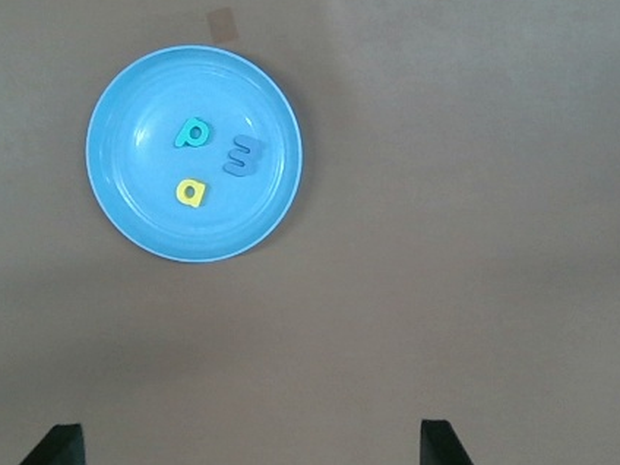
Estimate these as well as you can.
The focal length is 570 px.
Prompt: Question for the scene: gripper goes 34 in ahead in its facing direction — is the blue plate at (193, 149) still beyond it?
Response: nope

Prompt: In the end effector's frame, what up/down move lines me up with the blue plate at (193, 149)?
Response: up 9 cm

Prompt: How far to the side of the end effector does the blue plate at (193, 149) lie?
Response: left 8 cm

